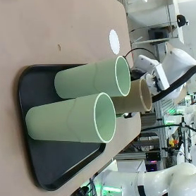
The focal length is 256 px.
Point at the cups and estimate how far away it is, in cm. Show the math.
Location: (86, 78)
Edges: (54, 79), (130, 76)
Apparent size = √((130 - 54)² + (79 - 76)²) = 76 px
Actual size ≈ 17.3 cm
Distance from the camera = focal length · actual size / apparent size = 256 · 17.3 / 76 = 58.3 cm
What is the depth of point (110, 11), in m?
1.01
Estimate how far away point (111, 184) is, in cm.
102.4
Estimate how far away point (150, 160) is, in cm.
282.7
